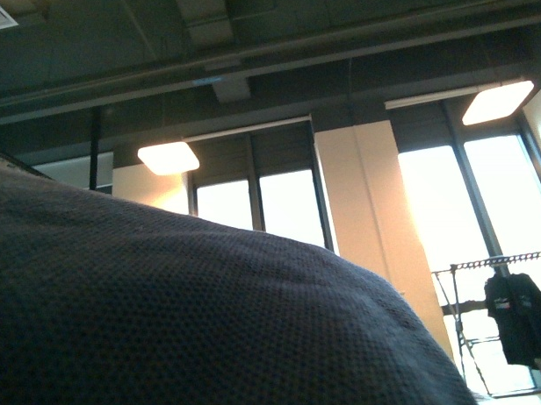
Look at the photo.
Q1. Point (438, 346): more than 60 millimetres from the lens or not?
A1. Yes.

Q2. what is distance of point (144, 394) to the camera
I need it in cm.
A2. 6.0 centimetres.

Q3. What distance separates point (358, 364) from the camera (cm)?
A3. 6.5 centimetres.

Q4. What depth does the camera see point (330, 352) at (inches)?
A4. 2.6 inches.

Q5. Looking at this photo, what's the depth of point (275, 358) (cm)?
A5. 6.6 centimetres.

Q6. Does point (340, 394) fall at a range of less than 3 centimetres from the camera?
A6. No.

